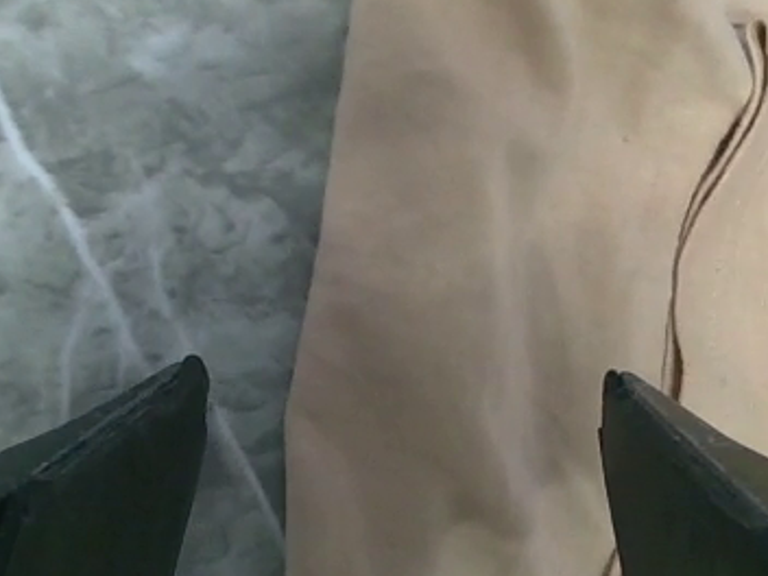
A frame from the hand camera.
Operator: How far do I need to slide sideways to line up with the tan cloth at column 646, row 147, in millimetres? A rough figure will do. Use signs: + is right.
Robot: 51
Operator: if the hand moves 30 mm straight ahead, does it still fall short of the tan cloth
Answer yes or no.
Robot: yes
